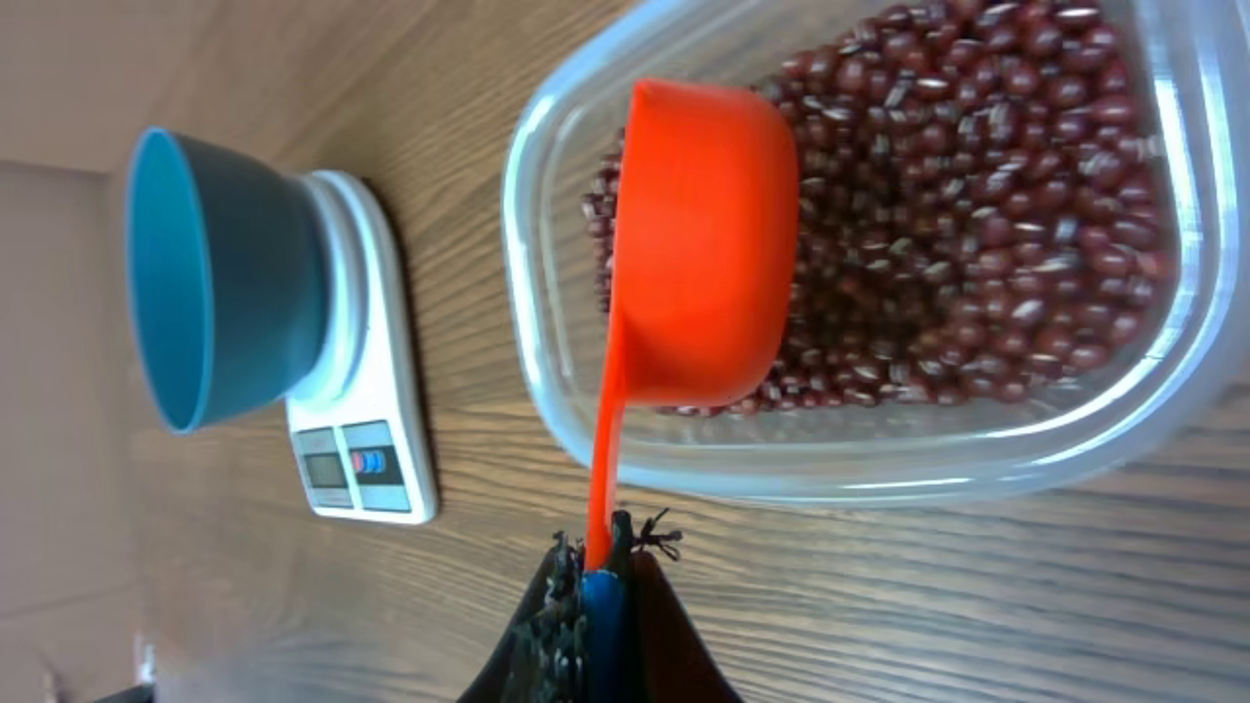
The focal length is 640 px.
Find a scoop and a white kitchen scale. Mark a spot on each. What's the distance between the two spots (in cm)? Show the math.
Scoop: pixel (709, 159), depth ≈ 10.6 cm
White kitchen scale: pixel (354, 403), depth ≈ 37.7 cm
Difference across the image ≈ 18.5 cm
Depth difference = 37.7 − 10.6 = 27.1 cm
Distance = √(difference across the image² + depth difference²) = √(18.5² + 27.1²) = 32.8 cm
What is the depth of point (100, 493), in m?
0.924
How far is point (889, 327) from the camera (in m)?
0.161
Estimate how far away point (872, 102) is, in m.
0.151
